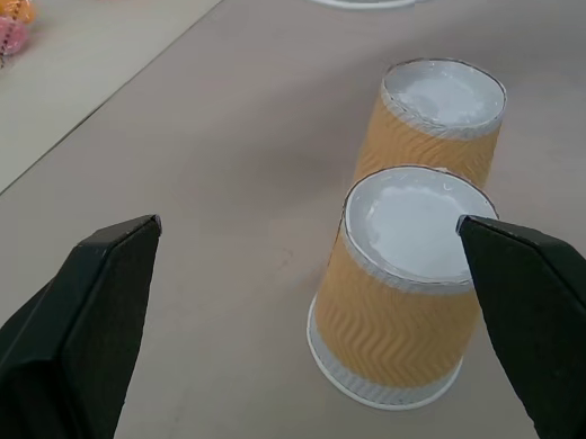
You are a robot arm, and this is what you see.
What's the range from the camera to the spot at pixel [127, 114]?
12.4 in
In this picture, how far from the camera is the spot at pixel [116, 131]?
12.0 in
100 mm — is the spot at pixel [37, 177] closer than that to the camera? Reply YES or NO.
NO
